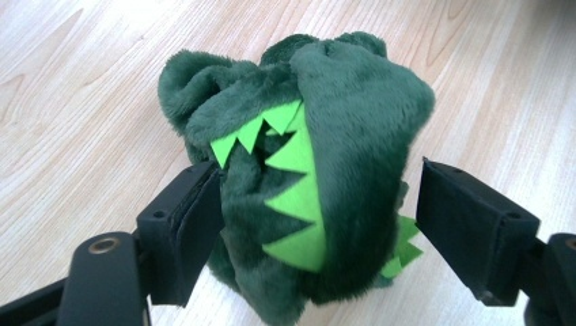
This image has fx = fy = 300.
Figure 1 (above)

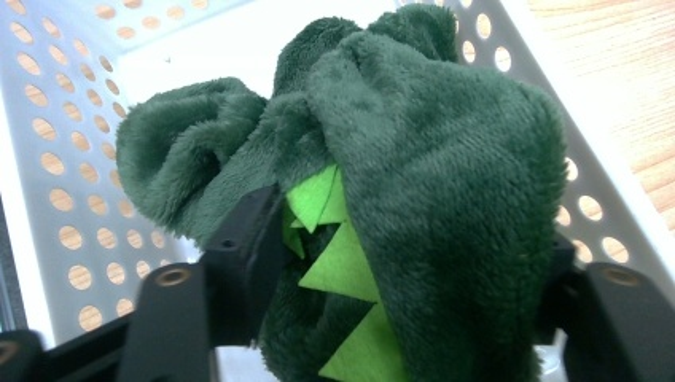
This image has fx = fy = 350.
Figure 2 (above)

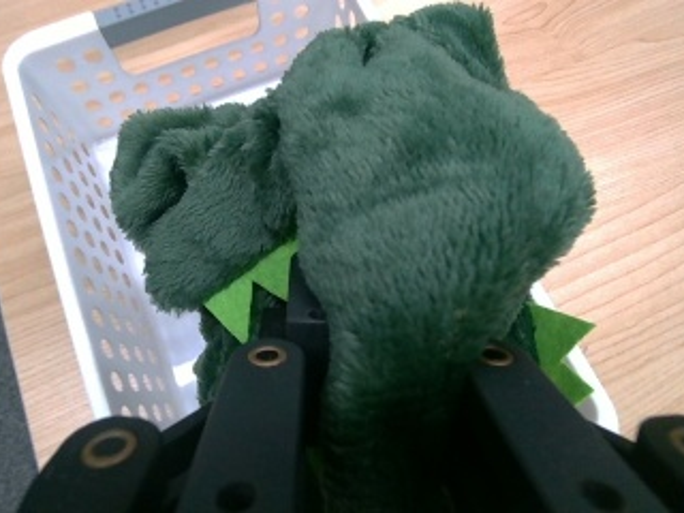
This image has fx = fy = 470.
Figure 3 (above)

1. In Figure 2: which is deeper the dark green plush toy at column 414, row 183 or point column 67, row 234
point column 67, row 234
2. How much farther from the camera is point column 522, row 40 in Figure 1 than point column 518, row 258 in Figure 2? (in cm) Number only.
16.5
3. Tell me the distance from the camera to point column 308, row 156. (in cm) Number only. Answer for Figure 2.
8.4
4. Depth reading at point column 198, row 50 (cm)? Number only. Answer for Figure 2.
19.2
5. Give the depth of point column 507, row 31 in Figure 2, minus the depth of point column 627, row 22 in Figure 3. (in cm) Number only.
-21.6
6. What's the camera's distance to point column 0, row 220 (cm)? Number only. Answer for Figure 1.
19.8
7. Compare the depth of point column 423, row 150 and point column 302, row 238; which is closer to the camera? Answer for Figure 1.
point column 302, row 238
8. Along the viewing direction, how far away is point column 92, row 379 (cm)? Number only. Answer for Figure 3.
16.2
